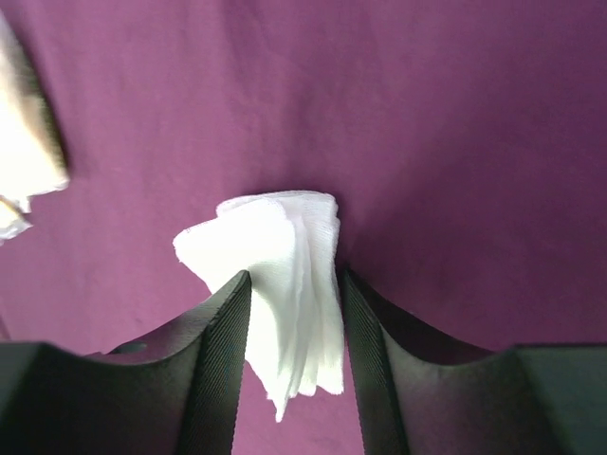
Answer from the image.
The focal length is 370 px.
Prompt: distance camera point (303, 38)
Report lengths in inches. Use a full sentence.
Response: The depth of point (303, 38) is 4.7 inches.

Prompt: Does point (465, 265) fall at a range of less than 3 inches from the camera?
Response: nope

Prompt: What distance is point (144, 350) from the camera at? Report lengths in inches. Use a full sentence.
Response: The distance between the lens and point (144, 350) is 2.8 inches.

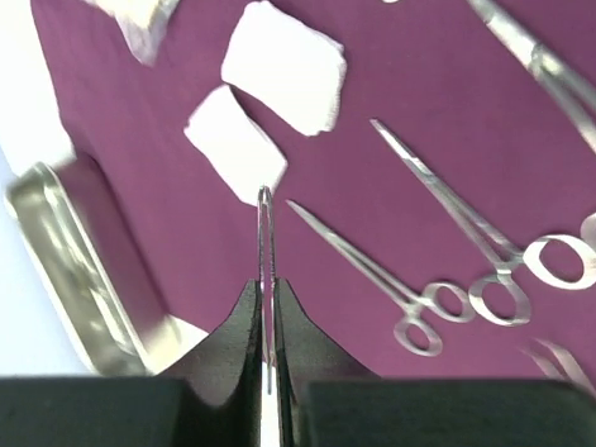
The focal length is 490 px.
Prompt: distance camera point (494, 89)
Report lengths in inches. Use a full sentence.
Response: The depth of point (494, 89) is 8.6 inches.

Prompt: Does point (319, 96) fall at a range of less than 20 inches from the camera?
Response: yep

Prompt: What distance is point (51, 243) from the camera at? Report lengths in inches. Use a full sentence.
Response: The distance between the lens and point (51, 243) is 21.6 inches.

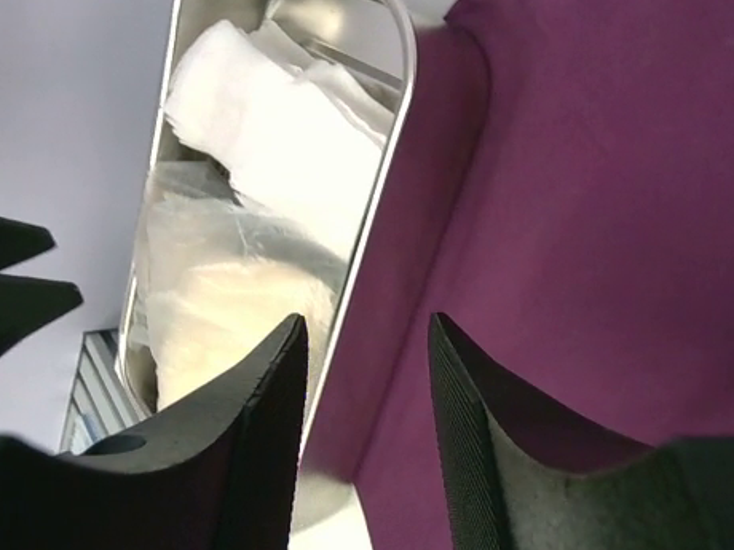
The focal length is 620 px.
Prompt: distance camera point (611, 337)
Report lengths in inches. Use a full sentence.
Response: The depth of point (611, 337) is 7.1 inches.

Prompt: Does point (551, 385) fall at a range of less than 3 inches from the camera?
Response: nope

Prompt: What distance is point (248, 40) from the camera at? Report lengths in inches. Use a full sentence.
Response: The distance between the lens and point (248, 40) is 10.0 inches.

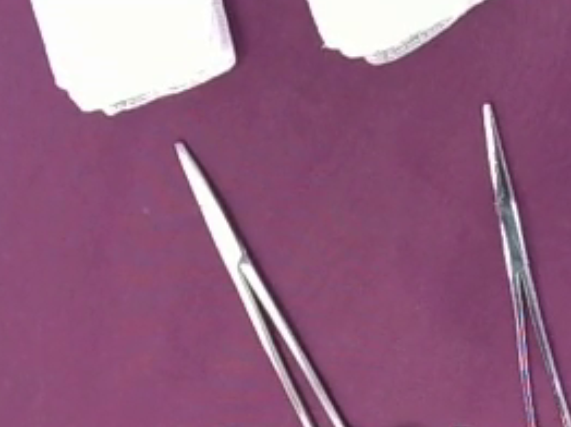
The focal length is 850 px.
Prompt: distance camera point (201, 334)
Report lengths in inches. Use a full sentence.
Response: The depth of point (201, 334) is 9.9 inches.

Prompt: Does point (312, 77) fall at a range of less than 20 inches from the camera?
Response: yep

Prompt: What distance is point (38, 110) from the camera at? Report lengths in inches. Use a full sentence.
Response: The distance between the lens and point (38, 110) is 9.9 inches.

